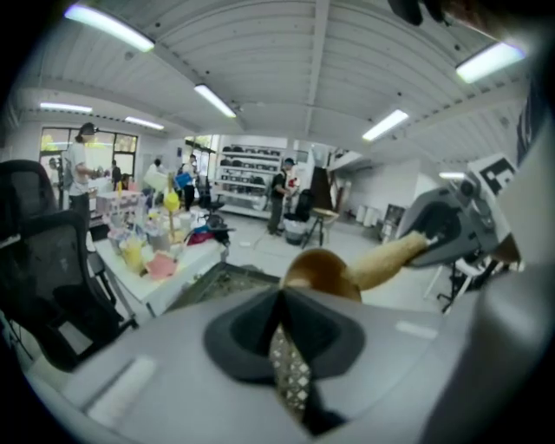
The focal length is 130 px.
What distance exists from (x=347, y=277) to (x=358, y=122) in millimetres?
3306

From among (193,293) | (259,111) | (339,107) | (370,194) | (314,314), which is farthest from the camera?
(370,194)

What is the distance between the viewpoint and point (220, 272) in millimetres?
588

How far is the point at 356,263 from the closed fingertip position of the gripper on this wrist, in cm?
7.6

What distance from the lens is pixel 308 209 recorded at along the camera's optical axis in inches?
118.42

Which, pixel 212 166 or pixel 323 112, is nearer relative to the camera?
pixel 323 112

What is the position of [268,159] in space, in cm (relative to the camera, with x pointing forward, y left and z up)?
(341.4, 30.0, 171.6)

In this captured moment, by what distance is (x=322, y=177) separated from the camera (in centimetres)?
435.4

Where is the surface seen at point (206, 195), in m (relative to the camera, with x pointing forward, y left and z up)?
(2.796, 1.692, 0.613)

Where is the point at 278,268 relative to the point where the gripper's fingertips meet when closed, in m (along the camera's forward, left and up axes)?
(1.638, 0.014, -0.595)

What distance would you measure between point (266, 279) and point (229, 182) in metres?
3.564

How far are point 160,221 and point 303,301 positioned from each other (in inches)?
32.84

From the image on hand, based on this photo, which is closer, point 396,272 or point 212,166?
point 396,272

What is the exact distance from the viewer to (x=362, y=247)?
281.1 centimetres

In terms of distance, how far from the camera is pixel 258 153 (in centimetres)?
342.3

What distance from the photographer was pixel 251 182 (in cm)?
355.2

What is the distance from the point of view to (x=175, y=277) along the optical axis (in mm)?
358

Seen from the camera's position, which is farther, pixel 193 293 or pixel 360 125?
pixel 360 125

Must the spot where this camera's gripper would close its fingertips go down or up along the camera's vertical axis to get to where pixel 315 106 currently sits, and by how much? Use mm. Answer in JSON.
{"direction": "up", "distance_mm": 2231}

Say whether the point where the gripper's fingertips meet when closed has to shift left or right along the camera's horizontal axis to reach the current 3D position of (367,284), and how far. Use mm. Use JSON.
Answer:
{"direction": "right", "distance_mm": 81}

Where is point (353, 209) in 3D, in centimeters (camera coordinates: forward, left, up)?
(496.4, -306.3, 50.9)

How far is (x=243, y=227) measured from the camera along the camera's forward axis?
9.791ft

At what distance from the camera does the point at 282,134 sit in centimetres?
342.0

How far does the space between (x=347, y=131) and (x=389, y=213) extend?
2.610 meters

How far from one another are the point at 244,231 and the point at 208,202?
1172 millimetres

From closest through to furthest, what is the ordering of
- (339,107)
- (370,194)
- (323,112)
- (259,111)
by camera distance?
(339,107) < (323,112) < (259,111) < (370,194)

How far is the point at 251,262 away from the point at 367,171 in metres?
5.261
